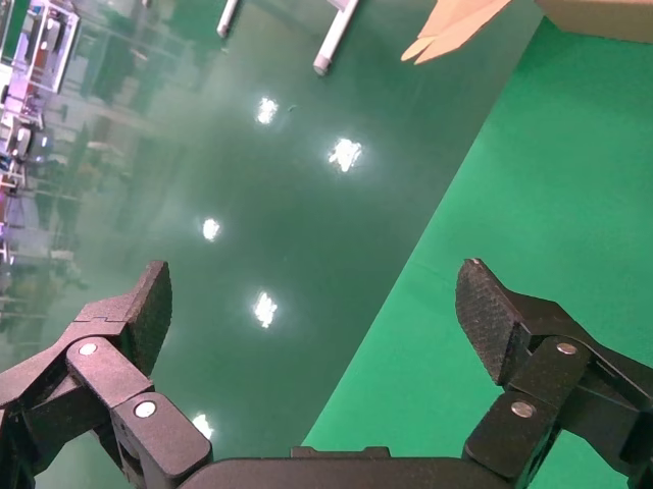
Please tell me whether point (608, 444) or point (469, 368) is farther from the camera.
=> point (469, 368)
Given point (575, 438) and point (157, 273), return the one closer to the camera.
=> point (157, 273)
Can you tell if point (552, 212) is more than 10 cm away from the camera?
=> yes
